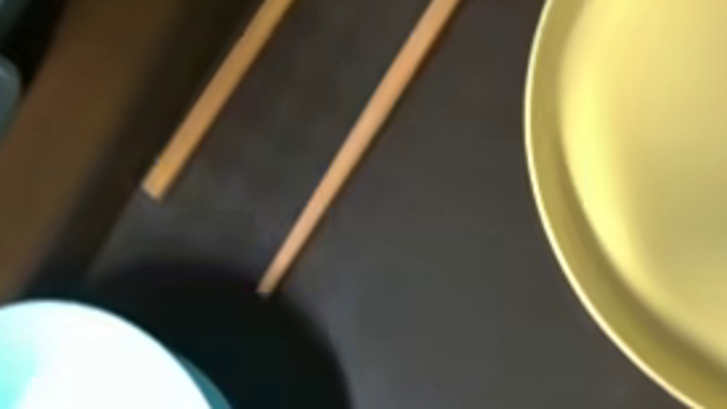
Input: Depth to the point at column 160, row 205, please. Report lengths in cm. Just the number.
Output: 28.6
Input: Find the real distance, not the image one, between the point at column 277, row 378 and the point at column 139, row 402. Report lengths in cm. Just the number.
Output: 4.5
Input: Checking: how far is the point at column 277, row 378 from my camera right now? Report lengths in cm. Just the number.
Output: 26.8
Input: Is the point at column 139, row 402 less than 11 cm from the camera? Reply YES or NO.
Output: NO
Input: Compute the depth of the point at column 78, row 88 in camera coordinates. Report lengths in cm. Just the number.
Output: 30.3
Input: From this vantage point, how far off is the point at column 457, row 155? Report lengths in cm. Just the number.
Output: 26.6
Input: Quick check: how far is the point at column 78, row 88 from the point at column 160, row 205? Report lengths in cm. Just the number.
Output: 5.6
